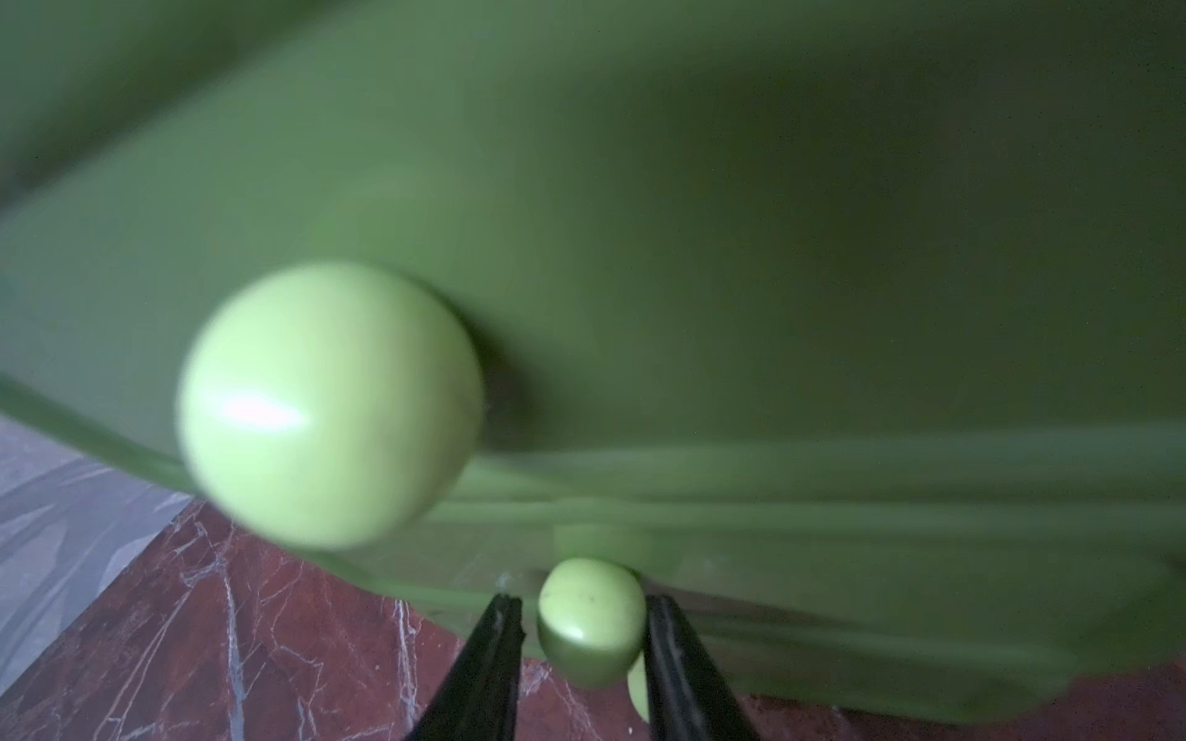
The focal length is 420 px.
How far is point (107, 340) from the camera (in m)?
0.06
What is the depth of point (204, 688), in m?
0.25
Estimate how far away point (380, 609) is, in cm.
24.4
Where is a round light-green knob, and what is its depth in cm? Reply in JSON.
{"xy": [590, 595], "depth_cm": 8.2}
